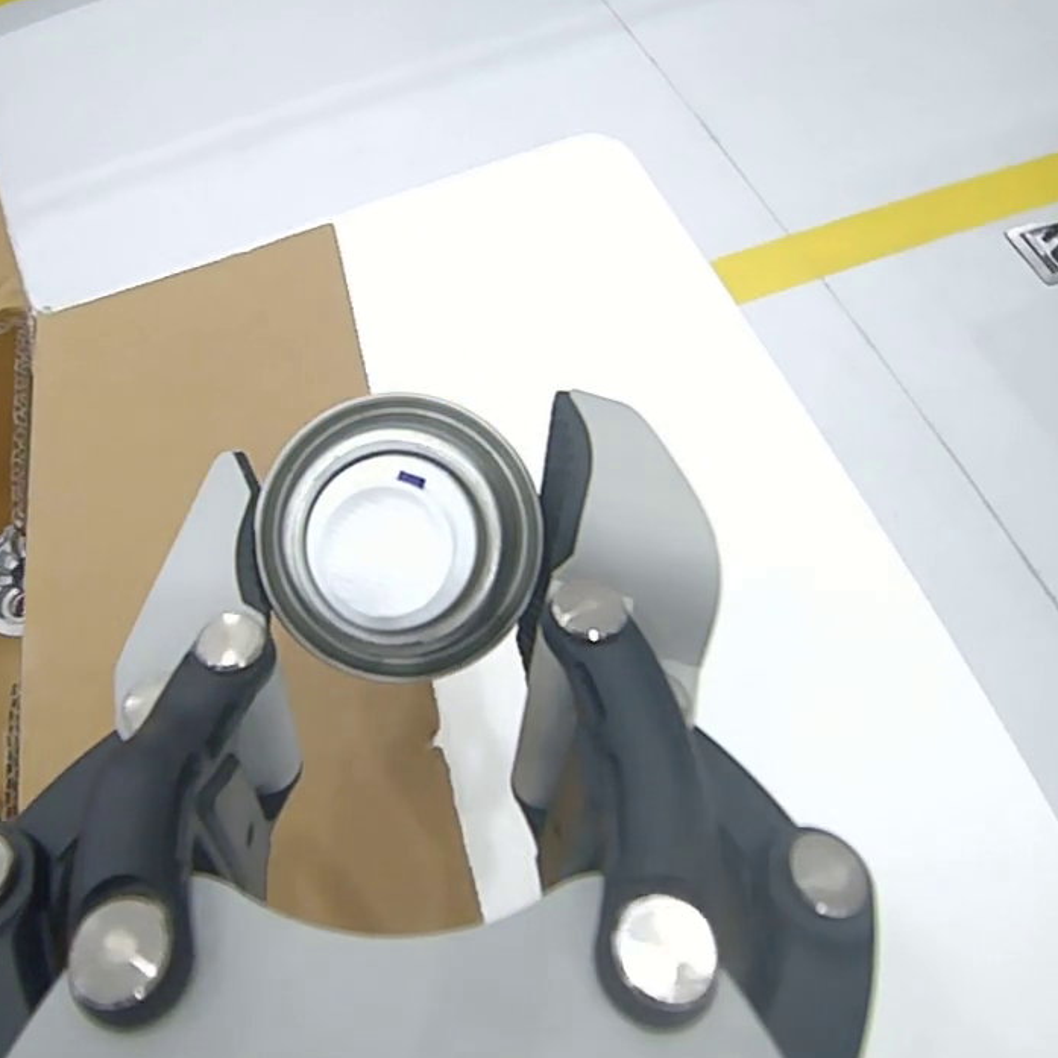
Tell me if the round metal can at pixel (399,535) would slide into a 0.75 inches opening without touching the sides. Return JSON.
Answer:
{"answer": false}
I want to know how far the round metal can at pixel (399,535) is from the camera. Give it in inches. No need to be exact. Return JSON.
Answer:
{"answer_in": 4}
